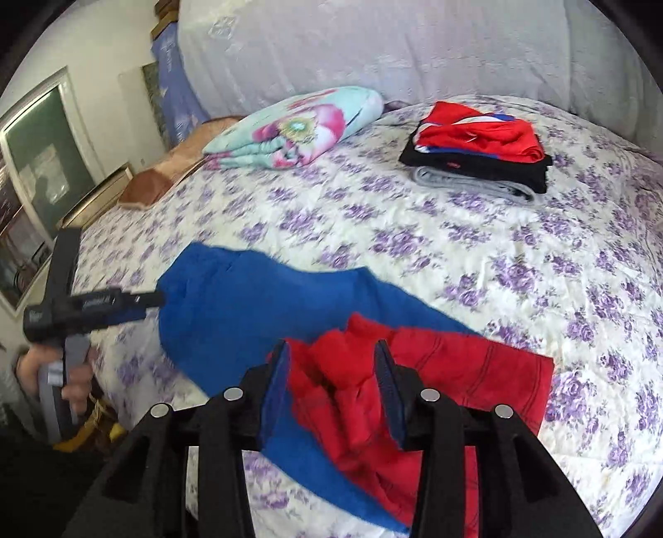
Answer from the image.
Locate the lilac-flowered white bedspread with one point. Return JSON.
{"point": [477, 265]}
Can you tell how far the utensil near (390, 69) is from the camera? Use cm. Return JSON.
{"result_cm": null}
distance from camera to pixel (514, 130)? Use cm. Return JSON.
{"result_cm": 27.8}
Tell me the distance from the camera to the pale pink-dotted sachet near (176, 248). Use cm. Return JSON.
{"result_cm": null}
What's the depth of pixel (469, 198) in this frame? Use cm. Return JSON.
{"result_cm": 35.9}
